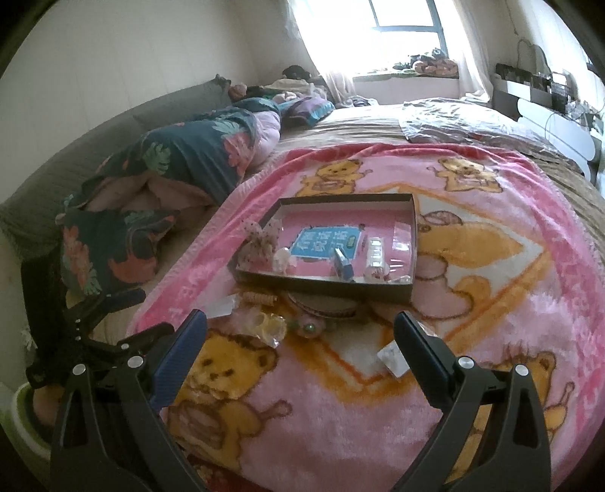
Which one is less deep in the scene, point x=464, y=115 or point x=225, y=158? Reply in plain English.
Point x=225, y=158 is closer to the camera.

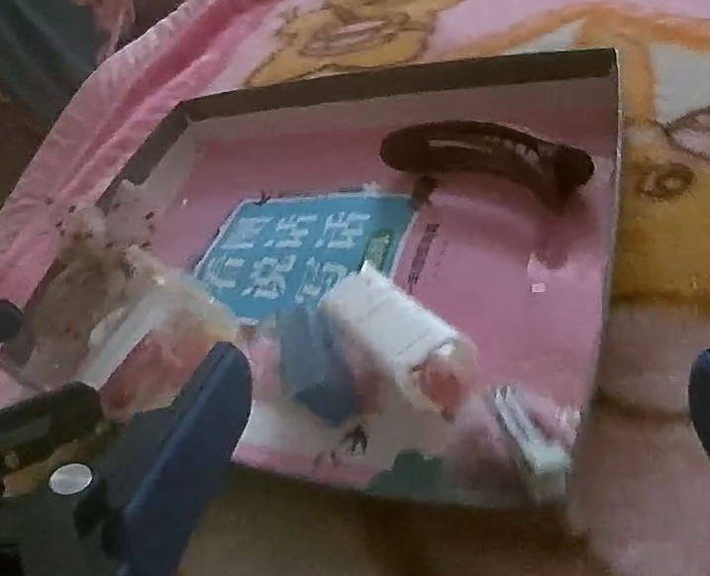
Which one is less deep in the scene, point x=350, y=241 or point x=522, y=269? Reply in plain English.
Point x=522, y=269 is closer to the camera.

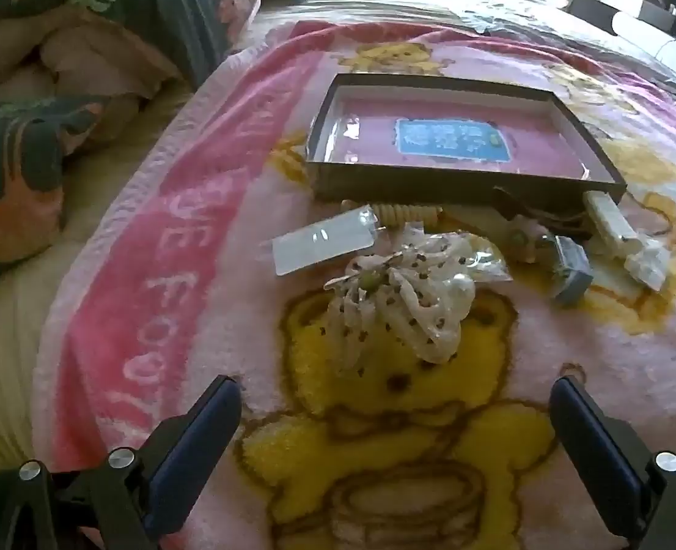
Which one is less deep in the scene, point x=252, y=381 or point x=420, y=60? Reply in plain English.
Point x=252, y=381 is closer to the camera.

